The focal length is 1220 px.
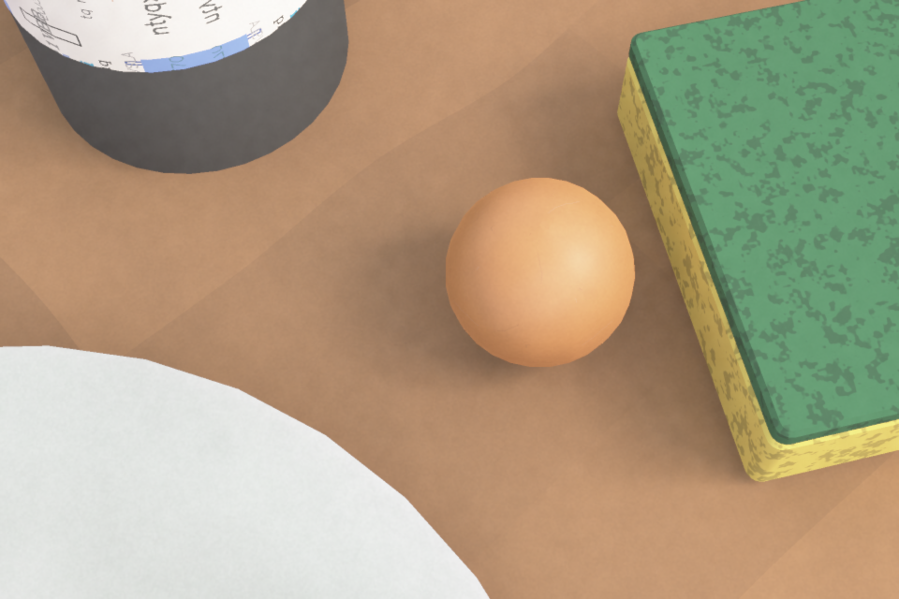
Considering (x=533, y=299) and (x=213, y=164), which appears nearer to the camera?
(x=533, y=299)

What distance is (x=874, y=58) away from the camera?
0.886 feet

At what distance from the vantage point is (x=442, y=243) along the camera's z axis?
0.933ft

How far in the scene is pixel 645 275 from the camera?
28.0cm

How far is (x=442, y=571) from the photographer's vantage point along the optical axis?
235mm

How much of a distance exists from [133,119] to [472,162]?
79 millimetres

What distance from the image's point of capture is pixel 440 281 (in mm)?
280

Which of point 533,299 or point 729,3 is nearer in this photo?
point 533,299

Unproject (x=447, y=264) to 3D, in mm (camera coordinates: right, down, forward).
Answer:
(0, -7, 255)

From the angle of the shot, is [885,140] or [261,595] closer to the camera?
[261,595]

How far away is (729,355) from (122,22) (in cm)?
14.0

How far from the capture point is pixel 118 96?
10.53 inches

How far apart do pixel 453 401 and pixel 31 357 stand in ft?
0.294

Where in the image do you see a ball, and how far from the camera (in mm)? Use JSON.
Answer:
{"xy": [539, 272], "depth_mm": 238}

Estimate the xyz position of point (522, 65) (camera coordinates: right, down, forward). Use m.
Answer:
(0.018, -0.059, 0.307)

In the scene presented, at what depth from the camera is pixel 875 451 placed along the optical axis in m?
0.255

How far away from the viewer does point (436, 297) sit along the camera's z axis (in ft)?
0.913

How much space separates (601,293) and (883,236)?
2.37 inches
